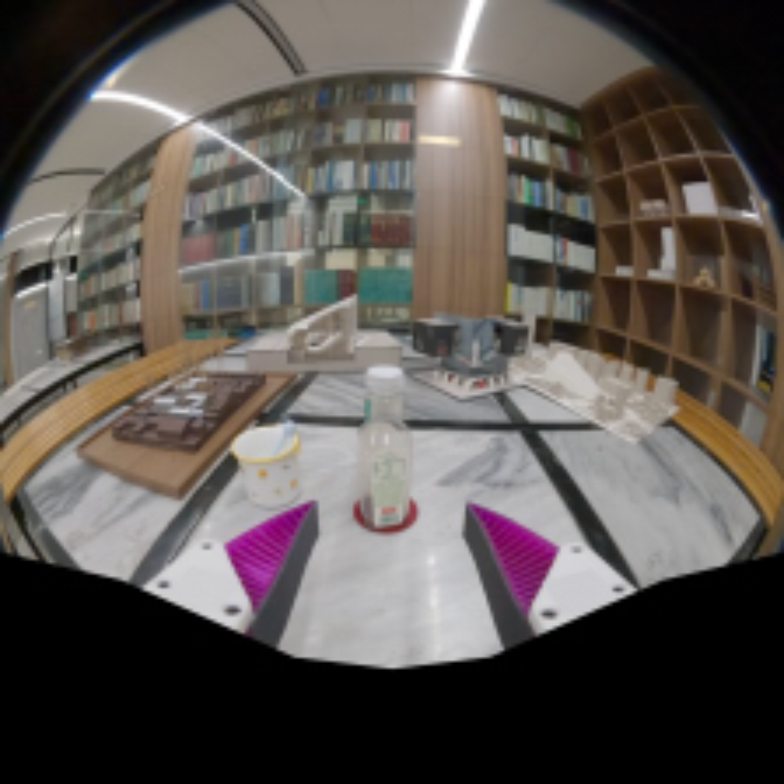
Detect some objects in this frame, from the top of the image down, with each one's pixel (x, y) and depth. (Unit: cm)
- wooden bookshelf: [526, 187], 200.0 cm
- wooden bookshelf: [299, 201], 210.6 cm
- white architectural model: [330, 337], 104.3 cm
- white architectural model: [589, 383], 84.3 cm
- brown architectural model: [187, 414], 55.4 cm
- clear glass bottle: [383, 442], 32.7 cm
- white paper cup: [271, 481], 38.1 cm

